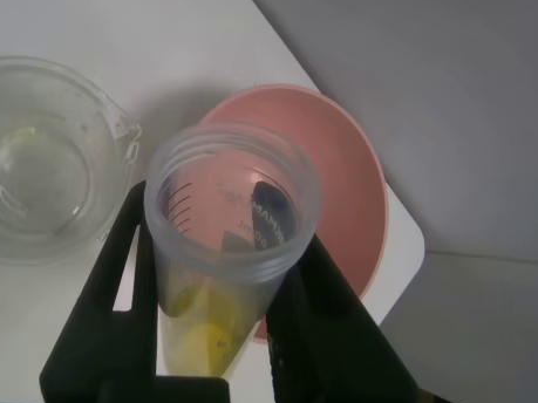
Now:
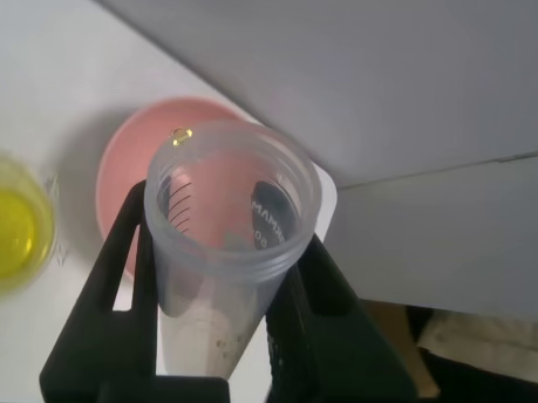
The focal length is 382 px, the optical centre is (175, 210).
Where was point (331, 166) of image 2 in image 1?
[429, 224]
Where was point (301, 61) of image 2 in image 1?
[452, 85]
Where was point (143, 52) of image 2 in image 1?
[258, 33]
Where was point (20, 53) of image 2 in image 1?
out of view
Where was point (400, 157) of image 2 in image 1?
[531, 234]
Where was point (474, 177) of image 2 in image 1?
out of view
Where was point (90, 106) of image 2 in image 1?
[185, 75]
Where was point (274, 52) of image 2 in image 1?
[421, 66]
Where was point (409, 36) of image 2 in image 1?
out of view
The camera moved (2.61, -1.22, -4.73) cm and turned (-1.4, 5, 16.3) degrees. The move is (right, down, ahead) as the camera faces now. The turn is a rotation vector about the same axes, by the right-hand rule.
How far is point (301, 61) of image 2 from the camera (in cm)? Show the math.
Same point in image 1: (452, 85)
Lens distortion: small
Without the rotation = (452, 85) rotated by (1.4, -5, -16.3) degrees = (363, 16)
Disparity in x = 363 - 301 = 62 px
Pixels from centre = 363 - 175 = 188 px
Depth = (focal length × move right - pixels from centre × move ahead) / disparity = (382 × 2.61 - 188 × (-4.73)) / 62 = (997.02 - (-889.24)) / 62 = 1886.26 / 62 = 30.4 cm
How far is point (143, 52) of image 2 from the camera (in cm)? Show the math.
Same point in image 1: (258, 33)
Lens distortion: small
Without the rotation = (258, 33) rotated by (1.4, -5, -16.3) degrees = (171, 12)
Disparity in y = 12 - 52 = -40 px
Pixels from centre = 12 - 210 = -198 px
Depth = (focal length × move down - pixels from centre × move ahead) / disparity = (382 × (-1.22) - (-198) × (-4.73)) / (-40) = (-466.04 - 936.54) / (-40) = -1402.58 / (-40) = 35.1 cm
